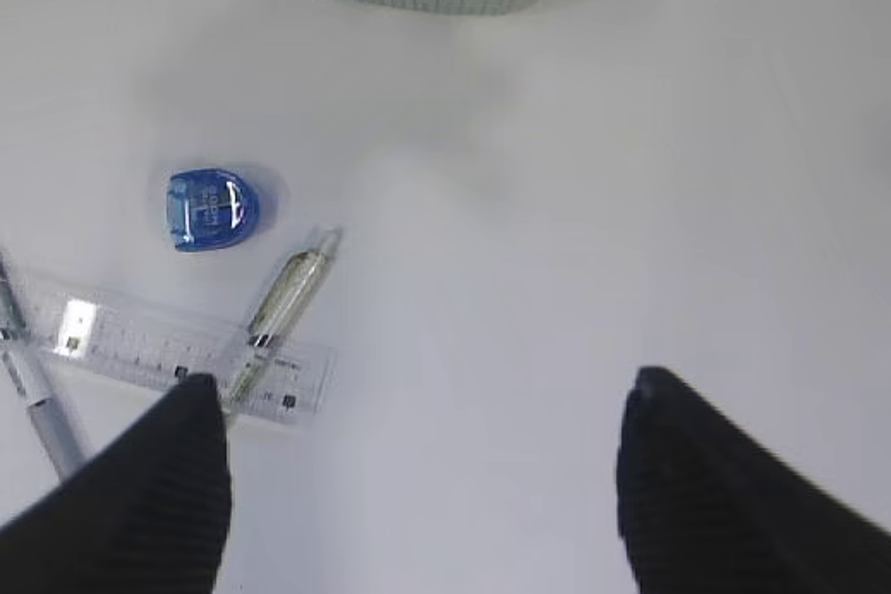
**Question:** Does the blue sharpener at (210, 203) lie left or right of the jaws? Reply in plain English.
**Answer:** To line up with the blue sharpener at (210, 203), the gripper must shift left.

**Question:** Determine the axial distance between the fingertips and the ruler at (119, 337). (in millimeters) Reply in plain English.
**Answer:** For the fingertips to be even with the ruler at (119, 337), the arm must advance 235 mm.

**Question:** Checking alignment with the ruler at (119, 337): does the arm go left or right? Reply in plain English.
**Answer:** Relative to the end effector, the ruler at (119, 337) falls on the left.

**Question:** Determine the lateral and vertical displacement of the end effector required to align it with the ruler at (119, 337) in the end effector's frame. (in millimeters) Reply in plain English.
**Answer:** Aligning the claw with the ruler at (119, 337) in the gripper frame takes 133 mm left and 137 mm down.

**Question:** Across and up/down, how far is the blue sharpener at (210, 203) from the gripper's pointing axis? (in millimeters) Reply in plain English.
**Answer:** The alignment correction needed for the blue sharpener at (210, 203) in the gripper's frame is 90 mm left and 79 mm down.

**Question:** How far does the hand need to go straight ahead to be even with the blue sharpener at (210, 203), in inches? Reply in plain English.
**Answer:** The forward distance from the fingertips along the gripper's pointing direction to the blue sharpener at (210, 203) is 10.0 in.

